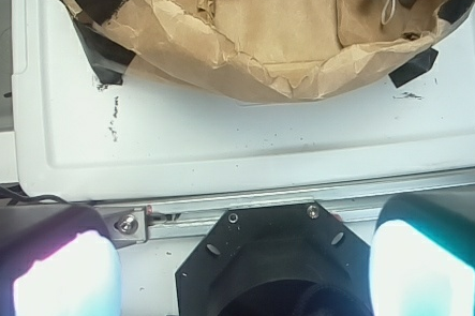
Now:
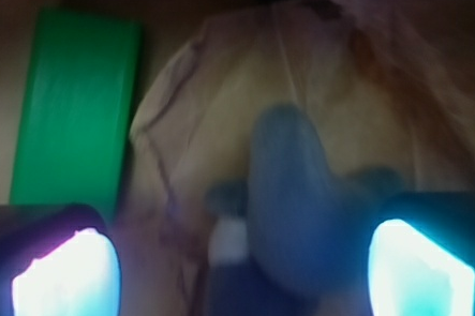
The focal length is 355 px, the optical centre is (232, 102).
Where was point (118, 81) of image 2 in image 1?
out of view
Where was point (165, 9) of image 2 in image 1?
out of view
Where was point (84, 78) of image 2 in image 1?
out of view
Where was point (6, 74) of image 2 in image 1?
out of view
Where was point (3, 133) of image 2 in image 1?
out of view
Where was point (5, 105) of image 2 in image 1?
out of view
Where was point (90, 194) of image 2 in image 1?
out of view
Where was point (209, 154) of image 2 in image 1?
out of view
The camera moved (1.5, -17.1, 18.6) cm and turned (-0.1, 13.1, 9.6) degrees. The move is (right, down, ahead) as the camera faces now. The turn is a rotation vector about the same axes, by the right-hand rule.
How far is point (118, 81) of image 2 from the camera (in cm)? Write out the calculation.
In image 1: out of view, so can't triangulate
Depth by eye: about 9.8 cm
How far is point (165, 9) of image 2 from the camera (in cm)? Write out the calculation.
In image 1: out of view, so can't triangulate
Depth by eye: about 11.1 cm
